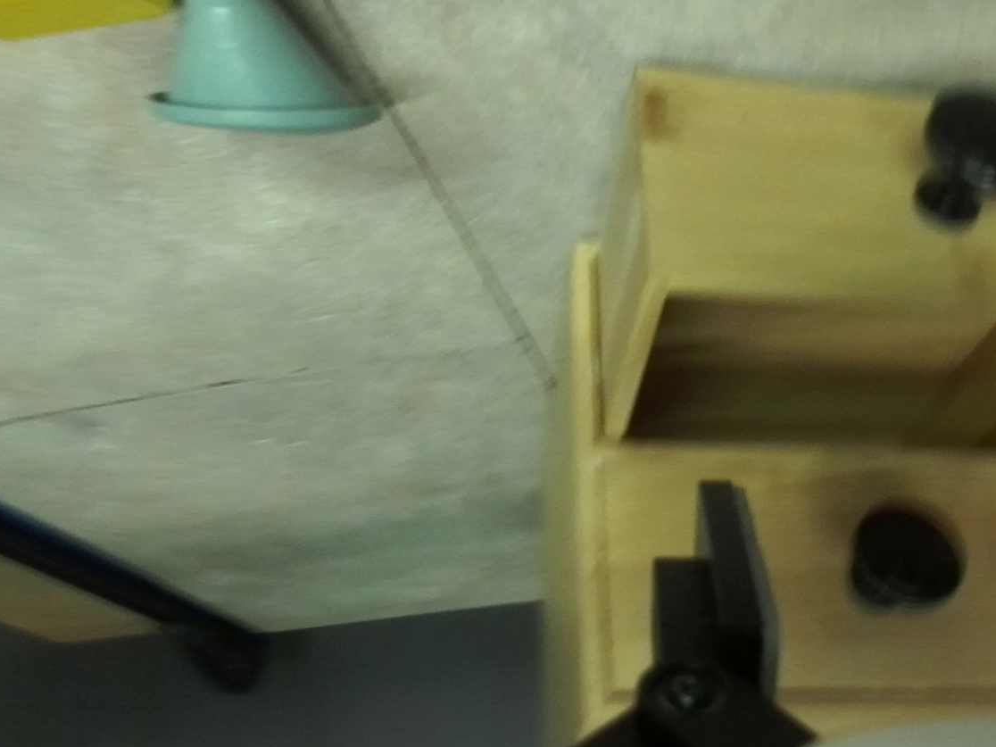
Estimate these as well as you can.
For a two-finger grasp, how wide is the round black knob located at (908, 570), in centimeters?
3.0
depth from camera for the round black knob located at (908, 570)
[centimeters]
26.8
